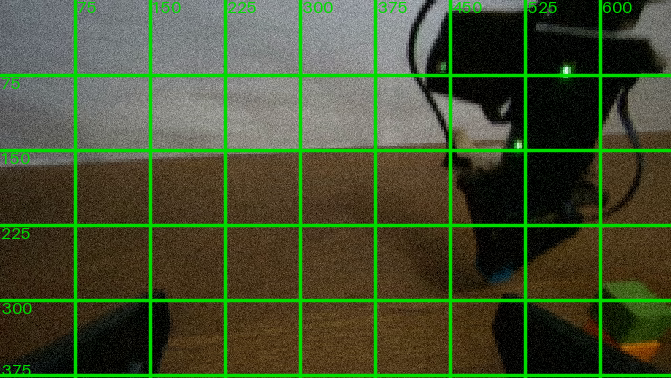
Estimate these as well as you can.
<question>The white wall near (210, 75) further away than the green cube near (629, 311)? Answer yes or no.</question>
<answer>Yes.</answer>
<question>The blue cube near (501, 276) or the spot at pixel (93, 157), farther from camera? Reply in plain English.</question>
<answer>The spot at pixel (93, 157) is the farther one.</answer>
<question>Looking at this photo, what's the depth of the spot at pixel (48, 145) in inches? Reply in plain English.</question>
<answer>Looks like 21.8 inches.</answer>
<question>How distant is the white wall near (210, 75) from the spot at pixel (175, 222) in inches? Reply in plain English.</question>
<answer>Approximately 10.1 inches.</answer>
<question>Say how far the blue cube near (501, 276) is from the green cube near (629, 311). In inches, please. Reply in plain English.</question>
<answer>Around 4.7 inches, point to point.</answer>
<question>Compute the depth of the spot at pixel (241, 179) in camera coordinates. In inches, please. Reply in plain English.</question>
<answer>21.6 inches, roughly.</answer>
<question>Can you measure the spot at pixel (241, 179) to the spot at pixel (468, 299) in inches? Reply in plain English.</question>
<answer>I'd say 14.7 inches.</answer>
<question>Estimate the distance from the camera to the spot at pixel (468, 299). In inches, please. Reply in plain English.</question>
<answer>About 13.4 inches from the camera.</answer>
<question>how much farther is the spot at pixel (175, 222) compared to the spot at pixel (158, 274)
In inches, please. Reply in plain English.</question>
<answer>Around 3.3 inches, I think.</answer>
